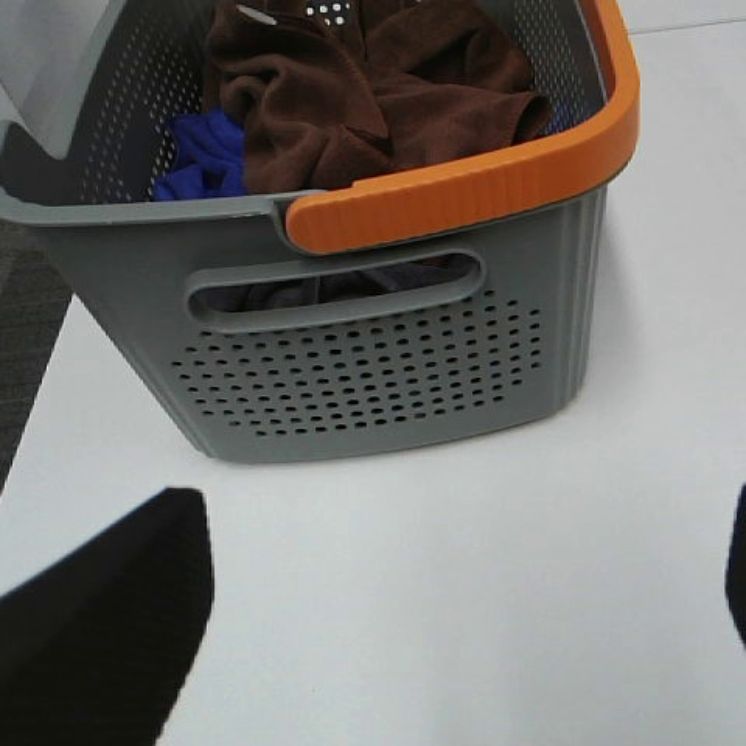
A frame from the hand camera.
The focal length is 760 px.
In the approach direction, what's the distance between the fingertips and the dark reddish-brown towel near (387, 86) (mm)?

Roughly 437 millimetres ahead of the tips.

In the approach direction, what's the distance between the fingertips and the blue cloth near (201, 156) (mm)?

Roughly 386 millimetres ahead of the tips.

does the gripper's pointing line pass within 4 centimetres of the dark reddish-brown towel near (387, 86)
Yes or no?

no

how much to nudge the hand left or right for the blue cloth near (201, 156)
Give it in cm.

For the blue cloth near (201, 156): 16.0 centimetres to the left.

